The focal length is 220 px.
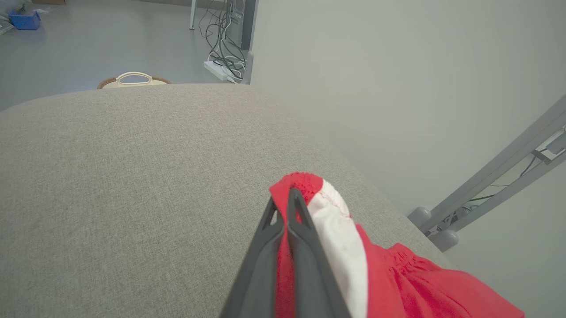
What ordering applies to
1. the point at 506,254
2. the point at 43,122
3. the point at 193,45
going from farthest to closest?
the point at 193,45, the point at 506,254, the point at 43,122

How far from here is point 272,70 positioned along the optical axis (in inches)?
35.83

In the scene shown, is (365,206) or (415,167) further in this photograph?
(415,167)

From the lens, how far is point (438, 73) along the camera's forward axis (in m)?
0.445

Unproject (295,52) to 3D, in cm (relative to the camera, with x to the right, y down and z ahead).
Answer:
(4.7, -44.0, 77.2)

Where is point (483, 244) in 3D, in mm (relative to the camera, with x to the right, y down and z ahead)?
(440, 149, 460)

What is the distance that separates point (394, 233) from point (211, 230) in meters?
0.229

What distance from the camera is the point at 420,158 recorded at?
0.520 metres

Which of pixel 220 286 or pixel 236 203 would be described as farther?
pixel 236 203

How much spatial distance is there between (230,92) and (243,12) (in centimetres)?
146.2

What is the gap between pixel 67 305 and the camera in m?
0.158

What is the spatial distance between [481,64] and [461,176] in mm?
220

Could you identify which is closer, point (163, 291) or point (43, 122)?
point (163, 291)

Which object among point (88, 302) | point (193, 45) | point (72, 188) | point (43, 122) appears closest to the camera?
point (88, 302)

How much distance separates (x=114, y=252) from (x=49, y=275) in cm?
4.9

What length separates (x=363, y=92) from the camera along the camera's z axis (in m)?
0.599

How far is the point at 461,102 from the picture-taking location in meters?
0.426

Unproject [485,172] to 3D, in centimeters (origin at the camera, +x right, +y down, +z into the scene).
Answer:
(40.8, -0.8, 42.4)

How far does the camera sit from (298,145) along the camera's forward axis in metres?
0.371

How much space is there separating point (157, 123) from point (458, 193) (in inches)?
23.87

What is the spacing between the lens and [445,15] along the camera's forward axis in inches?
16.06

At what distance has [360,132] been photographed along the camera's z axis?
0.639 m

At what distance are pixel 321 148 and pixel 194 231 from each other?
10.20 inches
